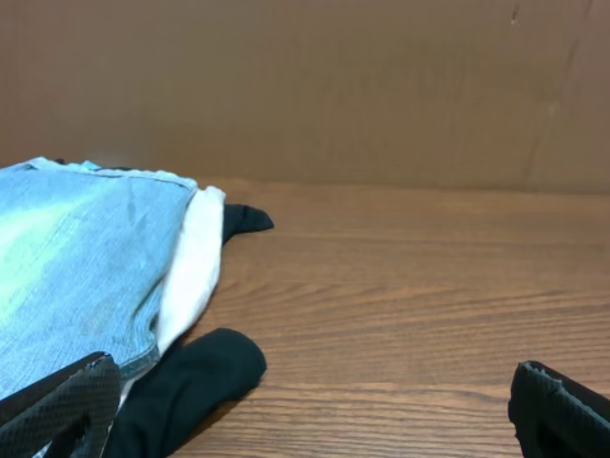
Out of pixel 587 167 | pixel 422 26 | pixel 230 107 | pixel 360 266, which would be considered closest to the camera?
pixel 360 266

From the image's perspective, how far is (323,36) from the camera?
1.691 ft

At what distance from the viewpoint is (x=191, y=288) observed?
1.147 ft

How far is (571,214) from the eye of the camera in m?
0.58

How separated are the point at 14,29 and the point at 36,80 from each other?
6.0 centimetres

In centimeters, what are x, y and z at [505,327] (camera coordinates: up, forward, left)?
(-8.9, 36.5, -18.1)

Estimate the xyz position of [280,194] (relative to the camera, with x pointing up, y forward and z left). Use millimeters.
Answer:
(49, 582, 34)

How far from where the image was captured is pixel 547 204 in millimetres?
605

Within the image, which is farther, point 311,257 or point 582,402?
point 311,257

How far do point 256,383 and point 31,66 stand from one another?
0.50 m

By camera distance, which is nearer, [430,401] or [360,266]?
[430,401]

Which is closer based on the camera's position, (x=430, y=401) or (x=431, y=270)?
(x=430, y=401)

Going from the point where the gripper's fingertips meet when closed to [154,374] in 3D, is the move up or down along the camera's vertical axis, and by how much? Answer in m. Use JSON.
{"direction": "down", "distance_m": 0.061}

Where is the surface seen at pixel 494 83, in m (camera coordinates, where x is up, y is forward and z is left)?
(0.199, 0.555, -0.261)

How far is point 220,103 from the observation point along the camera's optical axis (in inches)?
22.02

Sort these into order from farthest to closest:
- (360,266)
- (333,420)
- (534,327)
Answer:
(360,266)
(534,327)
(333,420)

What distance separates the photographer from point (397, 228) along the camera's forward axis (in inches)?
20.29

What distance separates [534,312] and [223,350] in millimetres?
294

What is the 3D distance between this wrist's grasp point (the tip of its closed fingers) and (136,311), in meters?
0.21

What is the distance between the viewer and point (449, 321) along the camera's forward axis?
0.37 meters

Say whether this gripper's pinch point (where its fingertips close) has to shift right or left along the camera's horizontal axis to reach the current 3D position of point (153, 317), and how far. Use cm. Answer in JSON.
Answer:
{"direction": "left", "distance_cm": 10.3}

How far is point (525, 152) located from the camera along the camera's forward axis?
614 mm

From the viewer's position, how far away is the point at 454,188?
63.8 cm

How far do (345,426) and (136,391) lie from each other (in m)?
0.14

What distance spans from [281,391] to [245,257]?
0.572ft

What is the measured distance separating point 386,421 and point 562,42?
536 mm

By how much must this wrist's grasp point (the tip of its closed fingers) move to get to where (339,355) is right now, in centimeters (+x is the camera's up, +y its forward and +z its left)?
(-6.7, 23.3, -2.6)
